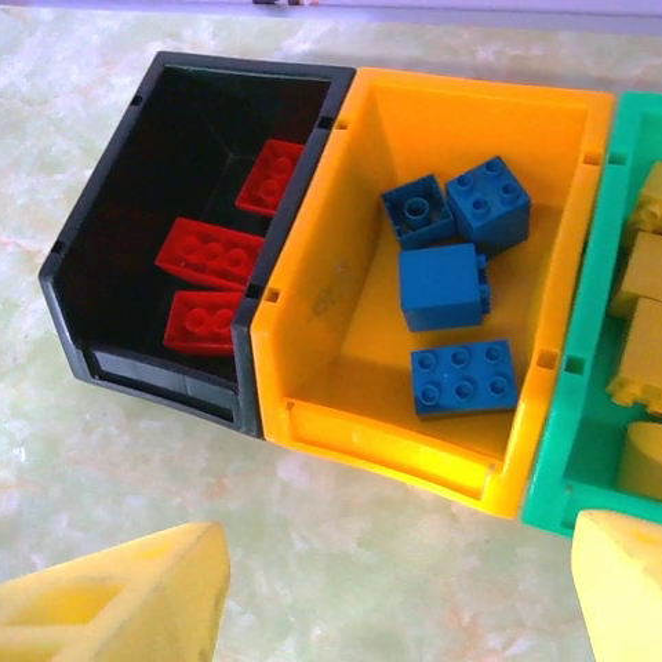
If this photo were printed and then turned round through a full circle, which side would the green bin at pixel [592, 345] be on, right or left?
right
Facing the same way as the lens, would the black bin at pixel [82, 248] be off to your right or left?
left
